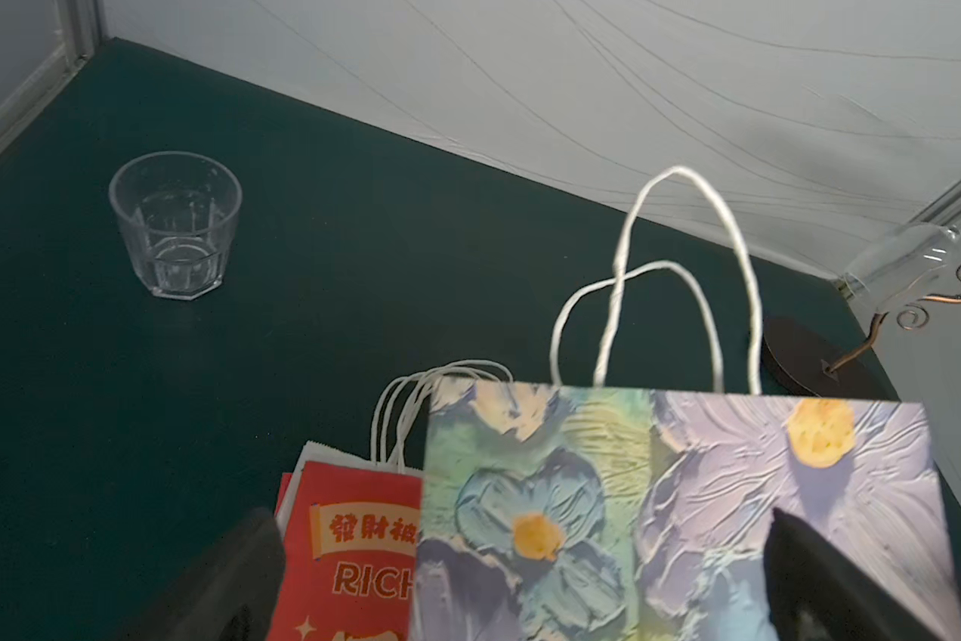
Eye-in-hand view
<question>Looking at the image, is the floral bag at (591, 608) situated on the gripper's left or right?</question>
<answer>The answer is right.</answer>
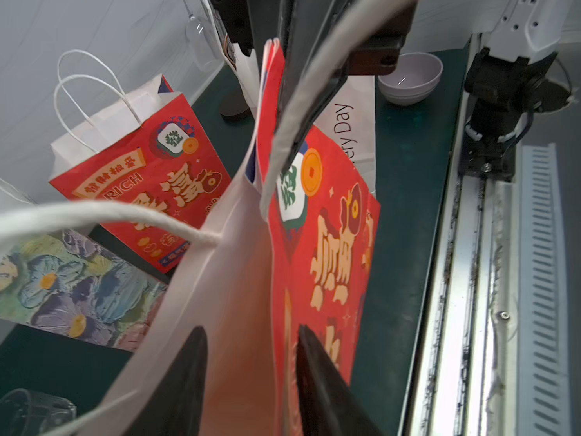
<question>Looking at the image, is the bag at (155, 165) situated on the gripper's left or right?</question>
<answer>The answer is left.</answer>
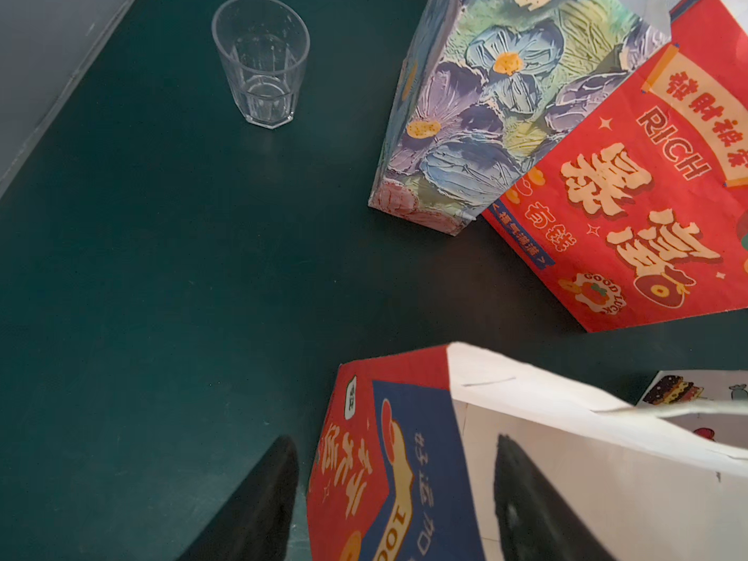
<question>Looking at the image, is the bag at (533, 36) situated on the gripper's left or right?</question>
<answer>The answer is right.</answer>
